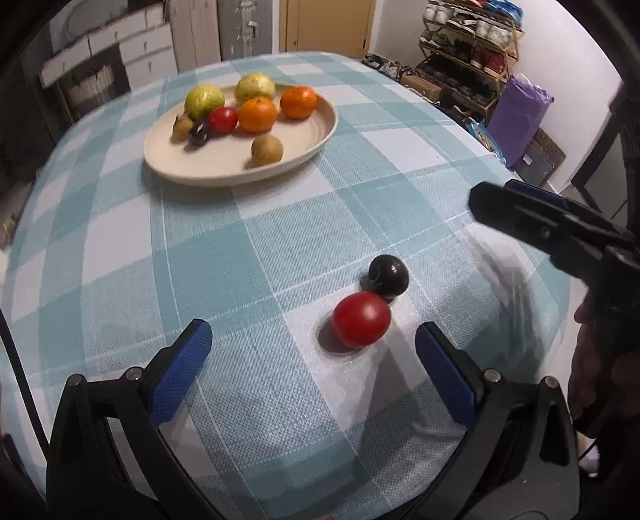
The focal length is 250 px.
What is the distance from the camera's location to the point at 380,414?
0.363 feet

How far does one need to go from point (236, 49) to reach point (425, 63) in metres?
1.32

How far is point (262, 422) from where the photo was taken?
0.346 ft

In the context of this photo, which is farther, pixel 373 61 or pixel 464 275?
pixel 373 61

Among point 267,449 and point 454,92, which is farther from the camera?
point 454,92

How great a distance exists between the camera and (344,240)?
17.0 centimetres

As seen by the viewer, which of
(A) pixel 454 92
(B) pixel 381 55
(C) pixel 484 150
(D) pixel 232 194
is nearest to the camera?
(D) pixel 232 194

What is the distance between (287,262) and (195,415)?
0.11 meters

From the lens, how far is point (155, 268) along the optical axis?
5.81 inches

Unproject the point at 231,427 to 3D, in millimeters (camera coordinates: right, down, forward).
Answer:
(-44, 95, 102)

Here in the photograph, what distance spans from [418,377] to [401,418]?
0.03 meters

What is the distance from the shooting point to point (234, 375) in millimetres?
118

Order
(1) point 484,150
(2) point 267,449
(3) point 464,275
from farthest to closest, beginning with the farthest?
(1) point 484,150 > (3) point 464,275 > (2) point 267,449

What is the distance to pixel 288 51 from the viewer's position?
1665 millimetres

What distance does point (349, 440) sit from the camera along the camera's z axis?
0.10 meters

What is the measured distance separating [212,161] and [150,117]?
0.20 meters

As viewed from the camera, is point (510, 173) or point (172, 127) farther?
point (510, 173)

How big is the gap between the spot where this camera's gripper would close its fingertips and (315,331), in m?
0.01

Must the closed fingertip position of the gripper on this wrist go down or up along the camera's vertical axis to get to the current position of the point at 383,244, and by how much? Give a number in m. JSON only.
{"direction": "up", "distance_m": 0.039}

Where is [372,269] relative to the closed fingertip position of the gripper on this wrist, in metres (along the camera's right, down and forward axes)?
(0.035, -0.024, 0.013)

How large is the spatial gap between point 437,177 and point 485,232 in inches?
2.94

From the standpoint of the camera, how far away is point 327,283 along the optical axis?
0.15 metres

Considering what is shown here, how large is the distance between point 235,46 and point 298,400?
1781mm

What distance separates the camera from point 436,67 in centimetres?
121.9

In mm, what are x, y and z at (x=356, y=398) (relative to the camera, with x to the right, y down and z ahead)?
(23, 81, 116)

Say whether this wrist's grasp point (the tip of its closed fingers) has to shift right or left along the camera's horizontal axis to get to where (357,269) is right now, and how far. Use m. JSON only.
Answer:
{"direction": "right", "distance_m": 0.028}

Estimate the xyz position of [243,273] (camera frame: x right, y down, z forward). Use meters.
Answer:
(-0.045, 0.014, 0.152)
